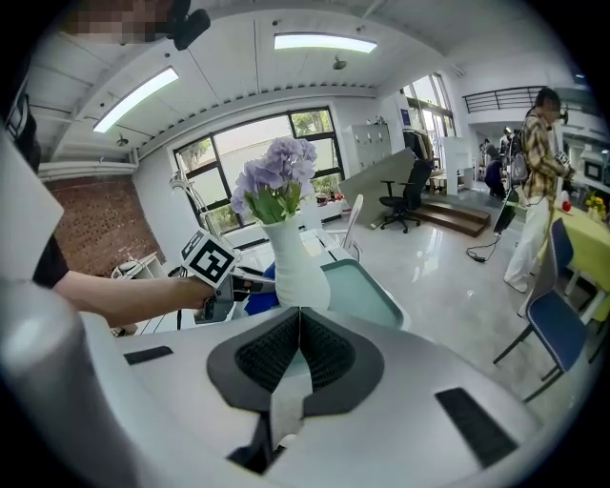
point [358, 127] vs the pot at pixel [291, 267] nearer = pot at pixel [291, 267]
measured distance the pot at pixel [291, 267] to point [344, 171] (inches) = 137.8
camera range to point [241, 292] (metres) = 0.261
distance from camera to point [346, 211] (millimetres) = 2939
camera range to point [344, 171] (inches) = 123.7
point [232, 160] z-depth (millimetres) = 2639
